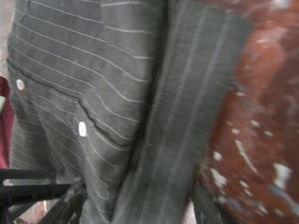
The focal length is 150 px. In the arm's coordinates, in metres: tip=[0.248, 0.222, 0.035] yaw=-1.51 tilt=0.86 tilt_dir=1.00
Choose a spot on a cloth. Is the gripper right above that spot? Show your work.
Cloth: at (183, 107)
Where the gripper would land: (142, 185)
Offset right in the picture ≈ 0.025 m
Offset up in the picture ≈ 0.048 m
Picture right, in the arm's axes = (cos(yaw), sin(yaw)) = (cos(-1.51), sin(-1.51)) = (0.061, -0.998)
Picture up, in the arm's axes = (-sin(yaw), cos(yaw)) = (0.998, 0.061)
Move = offset right × picture right + offset up × picture up = 0.025 × (0.061, -0.998) + 0.048 × (0.998, 0.061) = (0.049, -0.022) m
New position = tip + move = (0.248, 0.222) + (0.049, -0.022) = (0.297, 0.200) m
Distance to move = √(0.049² + (-0.022)²) = 0.054 m
Lined up (within 0.02 m)? 0.054 ≥ 0.02, so no
